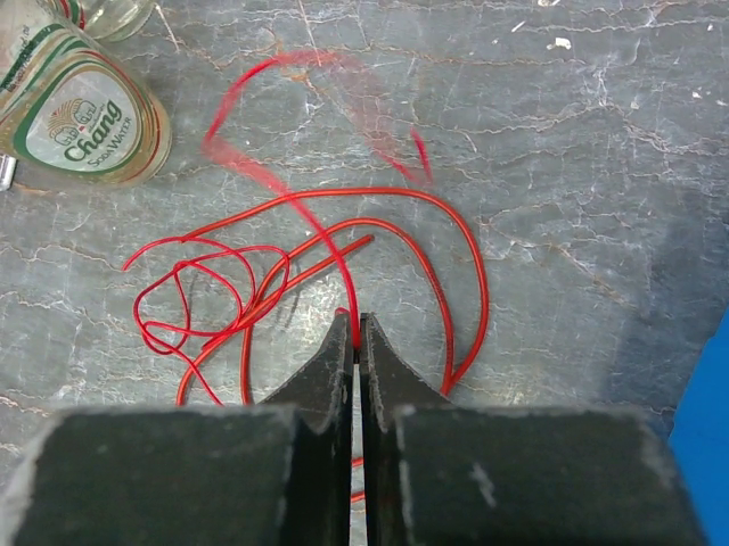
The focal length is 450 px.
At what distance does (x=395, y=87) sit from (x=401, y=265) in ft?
0.306

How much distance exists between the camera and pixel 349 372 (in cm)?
9.9

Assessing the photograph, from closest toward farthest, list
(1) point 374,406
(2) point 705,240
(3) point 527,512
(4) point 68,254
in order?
(3) point 527,512, (1) point 374,406, (2) point 705,240, (4) point 68,254

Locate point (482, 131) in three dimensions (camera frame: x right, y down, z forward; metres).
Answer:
(0.059, -0.070, 0.217)

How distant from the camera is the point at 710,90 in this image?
199 millimetres

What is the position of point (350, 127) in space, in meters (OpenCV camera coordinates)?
(-0.006, -0.076, 0.231)

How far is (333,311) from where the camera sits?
8.70 inches

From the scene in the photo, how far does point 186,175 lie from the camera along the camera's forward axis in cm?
24.7

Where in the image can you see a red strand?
(343,273)

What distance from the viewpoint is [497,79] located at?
0.219 metres

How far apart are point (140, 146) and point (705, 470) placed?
274 millimetres

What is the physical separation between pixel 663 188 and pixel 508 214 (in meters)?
0.068

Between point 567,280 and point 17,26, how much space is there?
239 mm

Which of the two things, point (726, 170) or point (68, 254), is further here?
point (68, 254)

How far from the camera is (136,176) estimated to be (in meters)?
0.238

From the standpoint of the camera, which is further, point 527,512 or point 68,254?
point 68,254

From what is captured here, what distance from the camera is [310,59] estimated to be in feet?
0.790

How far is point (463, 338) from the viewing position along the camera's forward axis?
207 millimetres
